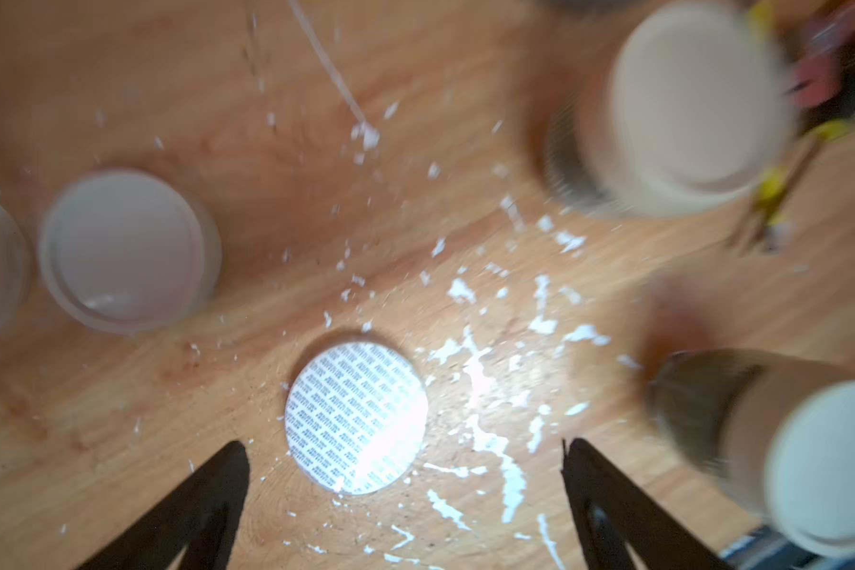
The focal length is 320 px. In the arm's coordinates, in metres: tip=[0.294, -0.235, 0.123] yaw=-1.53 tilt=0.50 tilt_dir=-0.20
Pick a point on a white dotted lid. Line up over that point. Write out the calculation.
White dotted lid: pixel (359, 417)
Where the gripper would land: (382, 368)
Error right in the image ≈ -0.014 m
Error up in the image ≈ -0.026 m
Image right, in the arm's axes = (cos(yaw), sin(yaw)) = (cos(-1.53), sin(-1.53)) = (0.041, -0.999)
Image up, in the arm's axes = (-sin(yaw), cos(yaw)) = (0.999, 0.041)
Move = error right × image right + error up × image up = -0.014 × (0.041, -0.999) + (-0.026) × (0.999, 0.041) = (-0.027, 0.013) m
Goal = tip + move = (0.294, -0.235) + (-0.027, 0.013) = (0.267, -0.222) m
Length of the move = √((-0.027)² + 0.013²) = 0.030 m
Lined up already (within 0.02 m)? 0.030 ≥ 0.02, so no
